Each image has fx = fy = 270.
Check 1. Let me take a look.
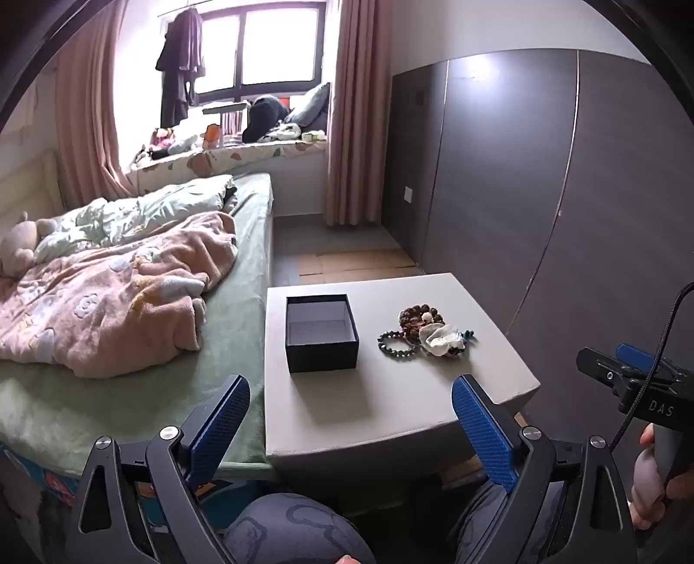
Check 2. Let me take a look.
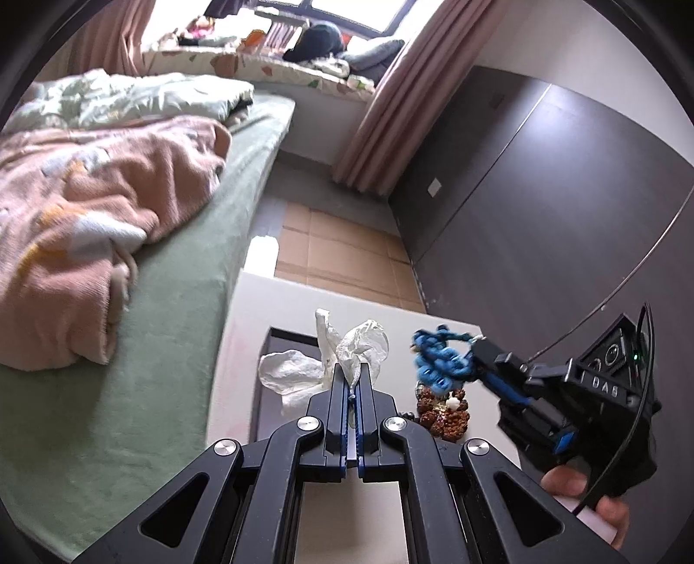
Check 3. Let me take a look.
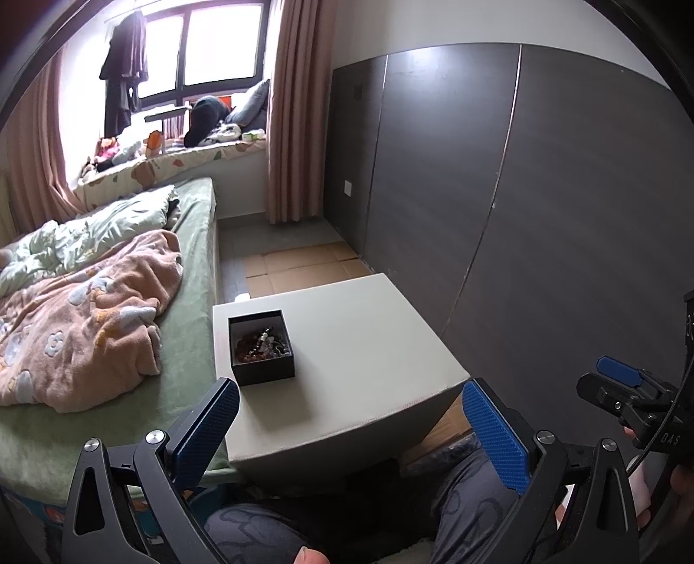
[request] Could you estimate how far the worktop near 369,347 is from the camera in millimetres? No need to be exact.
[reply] around 507 millimeters
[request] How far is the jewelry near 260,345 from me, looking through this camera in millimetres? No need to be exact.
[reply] around 443 millimeters
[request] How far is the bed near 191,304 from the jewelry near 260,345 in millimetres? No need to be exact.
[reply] around 255 millimeters
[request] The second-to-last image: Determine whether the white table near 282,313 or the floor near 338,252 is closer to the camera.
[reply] the white table
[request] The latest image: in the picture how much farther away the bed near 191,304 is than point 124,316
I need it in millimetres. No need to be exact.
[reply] around 176 millimeters
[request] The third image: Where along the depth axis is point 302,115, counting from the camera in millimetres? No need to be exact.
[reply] around 1372 millimeters
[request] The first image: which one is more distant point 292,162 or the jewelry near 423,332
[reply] point 292,162
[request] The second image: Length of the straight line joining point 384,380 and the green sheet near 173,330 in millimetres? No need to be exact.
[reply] around 255 millimeters
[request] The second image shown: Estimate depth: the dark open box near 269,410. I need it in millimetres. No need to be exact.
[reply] around 195 millimeters
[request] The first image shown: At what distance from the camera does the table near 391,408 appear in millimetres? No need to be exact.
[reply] around 340 millimeters
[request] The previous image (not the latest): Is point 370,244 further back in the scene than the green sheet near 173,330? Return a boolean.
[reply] true
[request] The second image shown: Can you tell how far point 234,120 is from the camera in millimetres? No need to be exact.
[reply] around 598 millimeters
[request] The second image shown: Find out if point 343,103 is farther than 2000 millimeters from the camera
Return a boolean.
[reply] false
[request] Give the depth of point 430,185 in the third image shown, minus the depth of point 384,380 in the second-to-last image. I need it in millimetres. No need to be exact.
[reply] 586 millimeters
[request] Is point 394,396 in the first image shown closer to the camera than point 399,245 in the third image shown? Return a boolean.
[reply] true
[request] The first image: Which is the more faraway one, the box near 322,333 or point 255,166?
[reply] point 255,166
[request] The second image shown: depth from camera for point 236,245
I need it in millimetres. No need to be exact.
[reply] around 374 millimeters
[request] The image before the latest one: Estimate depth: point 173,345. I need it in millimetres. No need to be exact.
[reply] around 230 millimeters
